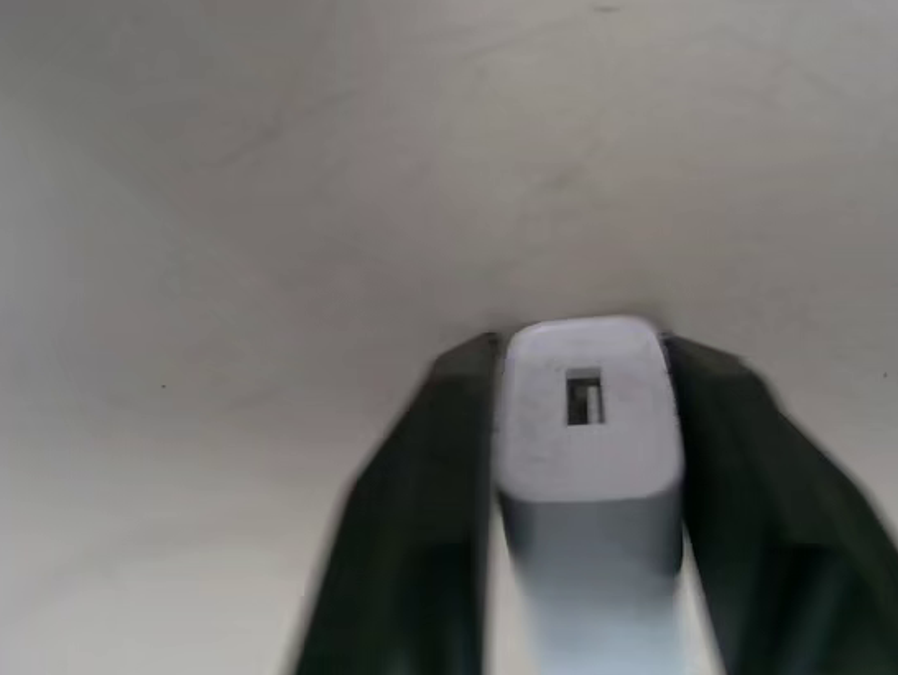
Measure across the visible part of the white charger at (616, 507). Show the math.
Actual size: about 2.2 cm
Endpoints: (502, 508), (680, 507)
Apparent size = sqrt((680 - 502)^2 + (508 - 507)^2) = 178 px
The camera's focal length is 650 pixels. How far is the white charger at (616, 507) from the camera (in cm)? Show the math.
Distance from the camera = focal length * actual size / apparent size = 650 * 2.2 / 178 = 8.0 cm
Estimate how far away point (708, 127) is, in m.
0.091
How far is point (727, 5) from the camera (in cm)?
8.5
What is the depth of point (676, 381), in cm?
8.9
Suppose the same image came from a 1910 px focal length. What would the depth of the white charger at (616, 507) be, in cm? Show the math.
Distance from the camera = focal length * actual size / apparent size = 1910 * 2.2 / 178 = 23.6 cm
